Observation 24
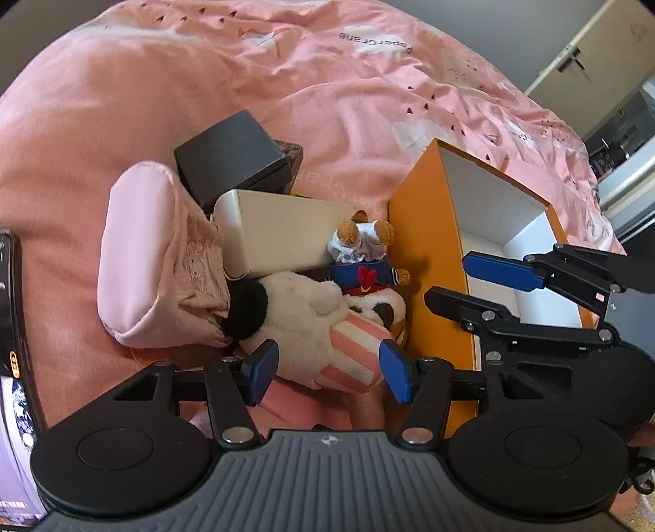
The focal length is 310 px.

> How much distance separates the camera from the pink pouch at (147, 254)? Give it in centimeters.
10.7
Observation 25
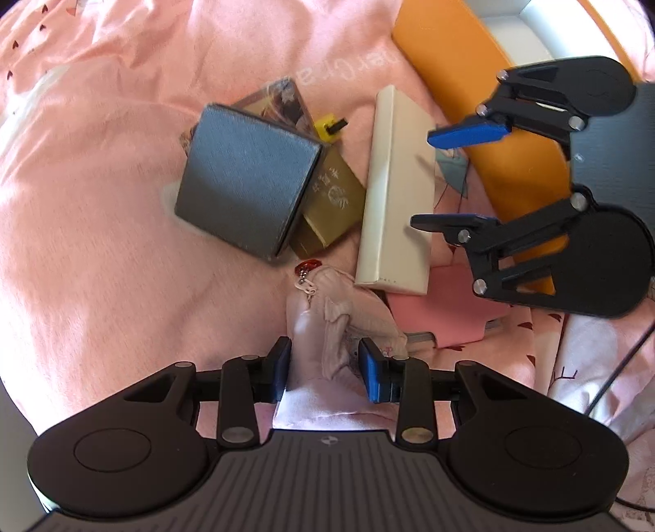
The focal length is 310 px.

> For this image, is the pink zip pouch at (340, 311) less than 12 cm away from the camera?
no
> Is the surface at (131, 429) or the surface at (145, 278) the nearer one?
surface at (131, 429)
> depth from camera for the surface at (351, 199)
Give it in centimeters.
20.6
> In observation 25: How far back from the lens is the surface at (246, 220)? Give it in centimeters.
16.2
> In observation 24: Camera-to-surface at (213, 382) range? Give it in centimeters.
8.6
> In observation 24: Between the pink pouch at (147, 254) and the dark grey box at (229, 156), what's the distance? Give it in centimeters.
12.5
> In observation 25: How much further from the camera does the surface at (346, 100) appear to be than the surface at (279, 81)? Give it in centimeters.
6.1
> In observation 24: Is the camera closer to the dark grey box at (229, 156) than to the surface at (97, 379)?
no
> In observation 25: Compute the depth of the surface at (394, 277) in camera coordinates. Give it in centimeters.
18.9
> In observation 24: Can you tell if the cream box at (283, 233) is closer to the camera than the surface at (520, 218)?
yes
